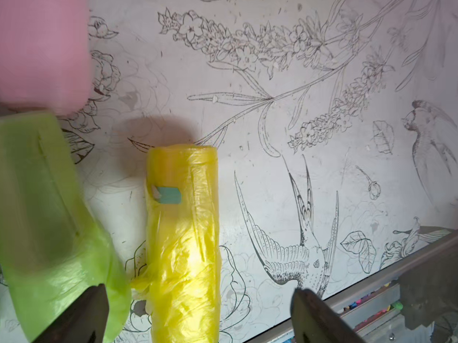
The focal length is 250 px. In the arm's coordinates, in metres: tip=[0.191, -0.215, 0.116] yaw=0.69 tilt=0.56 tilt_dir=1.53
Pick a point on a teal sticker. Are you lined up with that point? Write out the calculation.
Teal sticker: pixel (170, 195)
Going straight down, the gripper lands at: (160, 239)
Error right in the image ≈ 0.007 m
Error up in the image ≈ 0.027 m
Image right, in the arm's axes = (cos(yaw), sin(yaw)) = (cos(0.69), sin(0.69)) = (0.771, 0.637)
Image up, in the arm's axes = (-sin(yaw), cos(yaw)) = (-0.637, 0.771)
Move = error right * image right + error up * image up = 0.007 * (0.771, 0.637) + 0.027 * (-0.637, 0.771) = (-0.012, 0.025) m
Target = tip + move = (0.191, -0.215) + (-0.012, 0.025) = (0.179, -0.190) m
Distance to move = sqrt((-0.012)^2 + 0.025^2) = 0.028 m
Lined up (within 0.02 m)? 0.028 >= 0.02, so no
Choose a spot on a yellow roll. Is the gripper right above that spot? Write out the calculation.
Yellow roll: pixel (177, 283)
Going straight down, the gripper lands at: (160, 239)
Error right in the image ≈ 0.010 m
Error up in the image ≈ -0.027 m
Image right, in the arm's axes = (cos(yaw), sin(yaw)) = (cos(0.69), sin(0.69)) = (0.771, 0.637)
Image up, in the arm's axes = (-sin(yaw), cos(yaw)) = (-0.637, 0.771)
Move = error right * image right + error up * image up = 0.010 * (0.771, 0.637) + (-0.027) * (-0.637, 0.771) = (0.025, -0.014) m
Target = tip + move = (0.191, -0.215) + (0.025, -0.014) = (0.216, -0.229) m
Distance to move = sqrt(0.025^2 + (-0.014)^2) = 0.029 m
Lined up (within 0.02 m)? 0.029 >= 0.02, so no
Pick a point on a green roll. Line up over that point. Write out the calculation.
Green roll: pixel (54, 246)
Going straight down, the gripper lands at: (160, 239)
Error right in the image ≈ -0.058 m
Error up in the image ≈ 0.007 m (as if seen from straight overhead; perspective puts the point's pixel below the landing spot)
Image right, in the arm's axes = (cos(yaw), sin(yaw)) = (cos(0.69), sin(0.69)) = (0.771, 0.637)
Image up, in the arm's axes = (-sin(yaw), cos(yaw)) = (-0.637, 0.771)
Move = error right * image right + error up * image up = -0.058 * (0.771, 0.637) + 0.007 * (-0.637, 0.771) = (-0.049, -0.032) m
Target = tip + move = (0.191, -0.215) + (-0.049, -0.032) = (0.142, -0.247) m
Distance to move = sqrt((-0.049)^2 + (-0.032)^2) = 0.059 m
Lined up already (within 0.02 m)? 0.059 >= 0.02, so no
